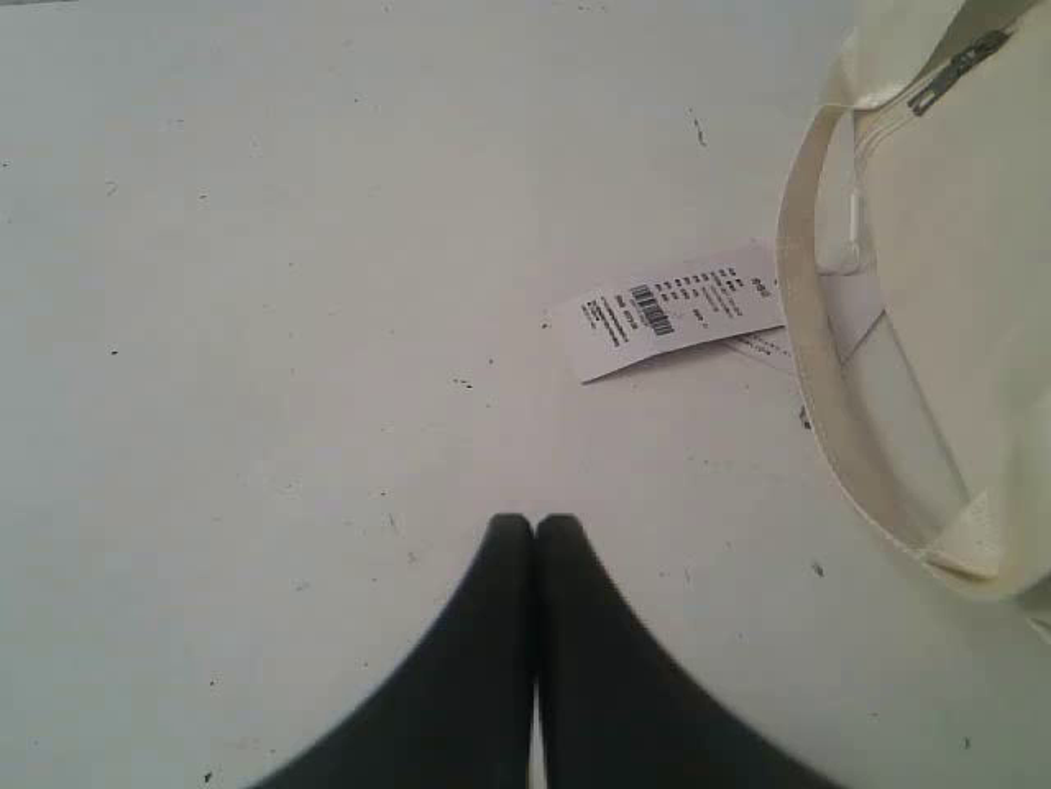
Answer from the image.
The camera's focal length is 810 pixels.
<question>What is the distance between the camera and the white barcode label located at (716, 296) in inches?</question>
<answer>14.1 inches</answer>
<question>What would a ruler say the white barcode label located at (716, 296) is, lengthwise in inches?</question>
<answer>4.0 inches</answer>
